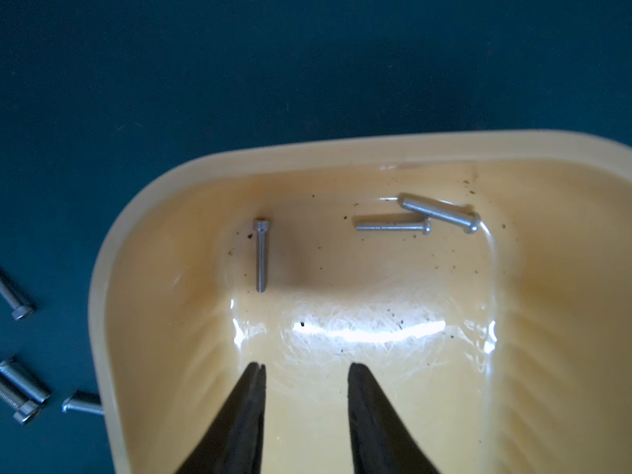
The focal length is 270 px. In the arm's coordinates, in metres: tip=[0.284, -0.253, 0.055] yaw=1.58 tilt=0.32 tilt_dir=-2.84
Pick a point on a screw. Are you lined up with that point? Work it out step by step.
Screw: pixel (28, 409)
Where the gripper would land: (316, 321)
Gap right in the picture ≈ -0.183 m
Gap up in the picture ≈ -0.064 m
Picture right, in the arm's axes = (cos(yaw), sin(yaw)) = (cos(1.58), sin(1.58)) = (-0.009, 1.000)
Picture up, in the arm's axes = (-sin(yaw), cos(yaw)) = (-1.000, -0.009)
Move = gap right · picture right + gap up · picture up = -0.183 · (-0.009, 1.000) + (-0.064) · (-1.000, -0.009) = (0.066, -0.182) m
New position = tip + move = (0.284, -0.253) + (0.066, -0.182) = (0.350, -0.435) m
Length of the move = √(0.066² + (-0.182)²) = 0.194 m
Lined up (within 0.02 m)? 0.194 ≥ 0.02, so no
